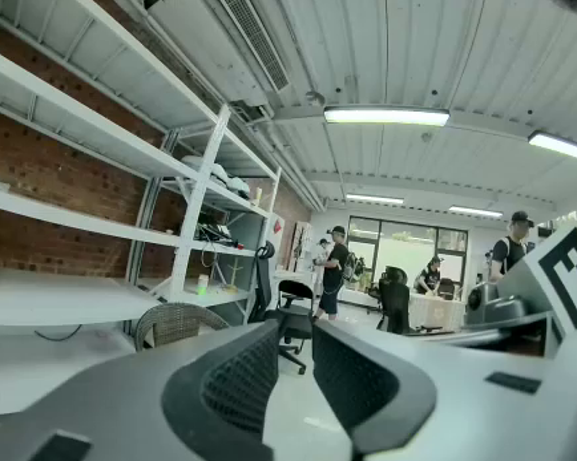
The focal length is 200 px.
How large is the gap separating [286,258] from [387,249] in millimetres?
2904

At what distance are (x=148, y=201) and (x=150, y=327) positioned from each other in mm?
1028

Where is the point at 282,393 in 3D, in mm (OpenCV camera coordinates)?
(-49, 1276, 1320)

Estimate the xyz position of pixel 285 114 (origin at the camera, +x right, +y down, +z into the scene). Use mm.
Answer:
(-44, -1442, 2276)

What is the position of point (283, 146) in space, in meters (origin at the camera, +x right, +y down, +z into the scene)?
(-0.067, -1.178, 2.677)

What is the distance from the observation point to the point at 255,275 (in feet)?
6.92

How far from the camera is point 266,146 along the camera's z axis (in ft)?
8.58

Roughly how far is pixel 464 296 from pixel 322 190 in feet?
15.74

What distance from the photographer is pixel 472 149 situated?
81.54 inches

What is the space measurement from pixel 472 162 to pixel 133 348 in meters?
4.50

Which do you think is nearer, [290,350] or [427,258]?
[290,350]

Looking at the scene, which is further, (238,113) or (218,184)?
(238,113)

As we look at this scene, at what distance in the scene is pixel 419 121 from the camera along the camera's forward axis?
1.50 metres

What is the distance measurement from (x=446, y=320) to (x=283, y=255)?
3151mm

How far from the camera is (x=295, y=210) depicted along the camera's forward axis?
15.476ft

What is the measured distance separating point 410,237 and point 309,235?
9.494 feet

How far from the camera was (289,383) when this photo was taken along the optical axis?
4.844ft

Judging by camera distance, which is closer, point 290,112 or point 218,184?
point 218,184

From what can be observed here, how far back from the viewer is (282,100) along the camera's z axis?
220.4 centimetres

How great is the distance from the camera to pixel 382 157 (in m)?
2.98

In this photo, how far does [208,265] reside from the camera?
2.23 m

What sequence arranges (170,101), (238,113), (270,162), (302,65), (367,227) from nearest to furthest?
(170,101) → (302,65) → (238,113) → (270,162) → (367,227)

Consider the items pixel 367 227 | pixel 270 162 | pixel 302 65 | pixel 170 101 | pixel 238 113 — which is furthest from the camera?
pixel 367 227
